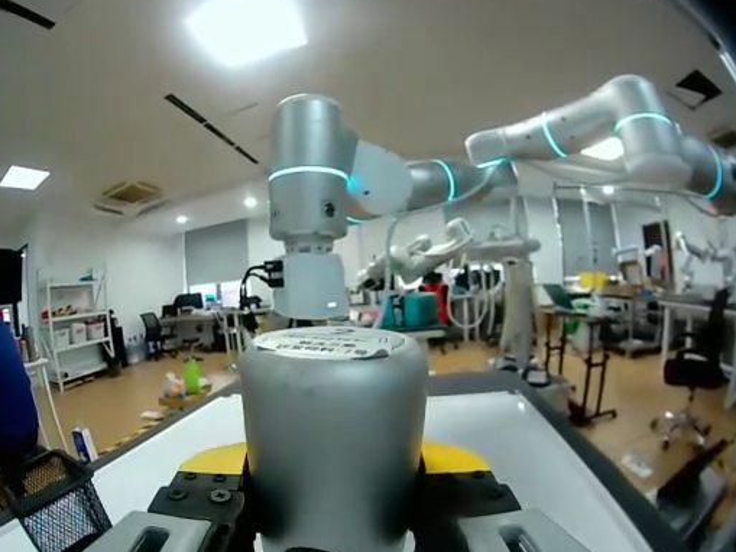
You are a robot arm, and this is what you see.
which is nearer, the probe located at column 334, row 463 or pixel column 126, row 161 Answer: The probe located at column 334, row 463
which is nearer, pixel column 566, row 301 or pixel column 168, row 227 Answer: Pixel column 566, row 301
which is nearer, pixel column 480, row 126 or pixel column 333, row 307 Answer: Pixel column 333, row 307
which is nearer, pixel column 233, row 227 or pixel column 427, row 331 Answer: Pixel column 427, row 331
